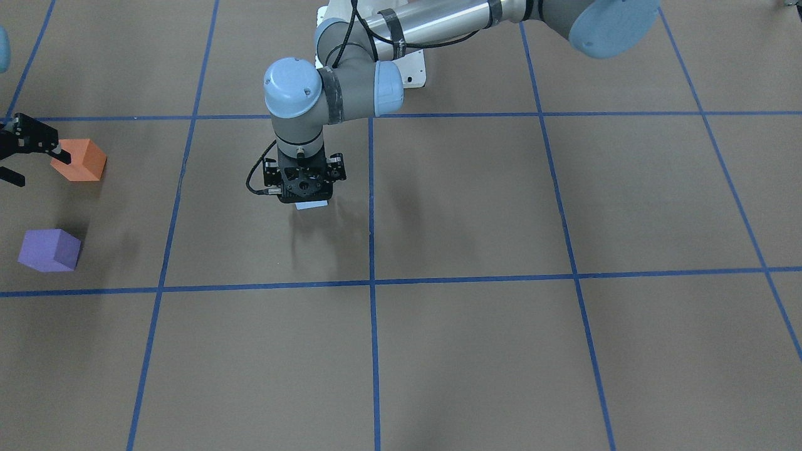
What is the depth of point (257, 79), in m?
1.02
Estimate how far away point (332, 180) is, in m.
0.83
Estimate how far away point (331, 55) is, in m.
0.66
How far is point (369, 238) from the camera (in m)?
0.87
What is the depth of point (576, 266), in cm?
87.4
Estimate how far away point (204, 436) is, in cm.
71.4
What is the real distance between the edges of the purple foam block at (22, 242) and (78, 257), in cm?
8.4
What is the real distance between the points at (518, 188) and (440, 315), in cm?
33.2
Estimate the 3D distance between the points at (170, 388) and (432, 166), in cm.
65.5
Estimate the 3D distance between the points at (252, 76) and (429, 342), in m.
0.74
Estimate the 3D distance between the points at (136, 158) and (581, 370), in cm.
99.0
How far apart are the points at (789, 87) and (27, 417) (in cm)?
178.2
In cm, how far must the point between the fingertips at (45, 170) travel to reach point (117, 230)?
16.2
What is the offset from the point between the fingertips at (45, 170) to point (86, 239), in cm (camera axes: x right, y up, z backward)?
-1.4, -11.9, -11.4
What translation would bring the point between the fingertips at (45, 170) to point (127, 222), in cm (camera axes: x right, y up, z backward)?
5.3, -8.4, -13.5
